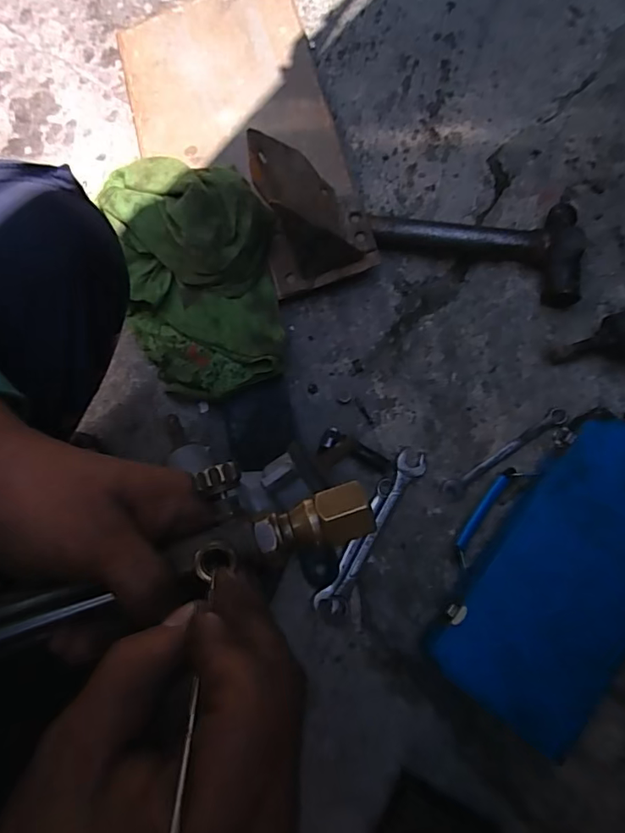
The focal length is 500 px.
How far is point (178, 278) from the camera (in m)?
0.554
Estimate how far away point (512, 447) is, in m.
0.554
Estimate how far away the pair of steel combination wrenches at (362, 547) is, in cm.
56.6
